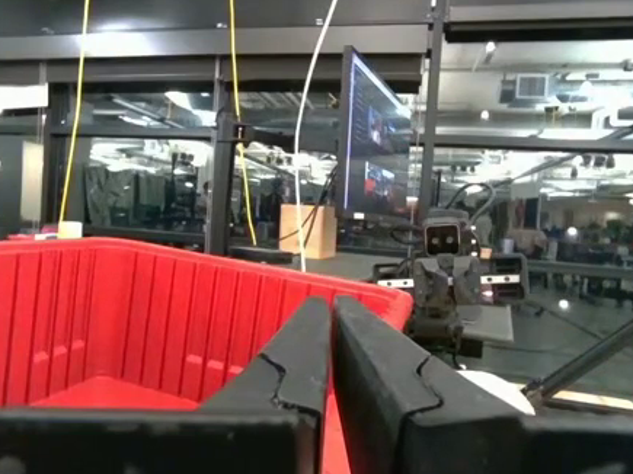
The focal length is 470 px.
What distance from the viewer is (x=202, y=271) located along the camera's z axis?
64.6 centimetres

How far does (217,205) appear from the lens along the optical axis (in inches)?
50.86

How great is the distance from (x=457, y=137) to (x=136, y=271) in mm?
3125

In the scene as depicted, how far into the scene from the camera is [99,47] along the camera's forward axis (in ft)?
11.523

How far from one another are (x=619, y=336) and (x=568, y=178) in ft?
9.746

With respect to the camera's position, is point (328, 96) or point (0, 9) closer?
point (328, 96)

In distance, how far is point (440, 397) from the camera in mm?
63

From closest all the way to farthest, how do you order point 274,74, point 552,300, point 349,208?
point 349,208 < point 274,74 < point 552,300

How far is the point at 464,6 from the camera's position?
2727 millimetres

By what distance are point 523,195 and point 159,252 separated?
323.6 centimetres

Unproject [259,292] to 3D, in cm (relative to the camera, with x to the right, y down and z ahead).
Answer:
(-7.7, 7.5, 62.9)

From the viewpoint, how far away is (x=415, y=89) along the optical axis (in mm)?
2942

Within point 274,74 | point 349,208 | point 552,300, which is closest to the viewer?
point 349,208

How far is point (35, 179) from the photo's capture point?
13.083 ft

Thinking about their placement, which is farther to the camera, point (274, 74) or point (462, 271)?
point (274, 74)

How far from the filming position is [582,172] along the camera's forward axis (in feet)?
10.923

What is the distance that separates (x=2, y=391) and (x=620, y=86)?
3820mm

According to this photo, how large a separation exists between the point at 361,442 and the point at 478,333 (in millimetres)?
1030

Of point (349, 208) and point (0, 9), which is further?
point (0, 9)

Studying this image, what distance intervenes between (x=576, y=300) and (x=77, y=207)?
13.542 ft

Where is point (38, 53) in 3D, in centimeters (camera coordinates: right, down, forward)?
(-226.4, -149.9, 365.8)

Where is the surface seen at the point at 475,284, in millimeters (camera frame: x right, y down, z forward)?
(191, 57, 583)

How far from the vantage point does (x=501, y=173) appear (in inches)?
134.86
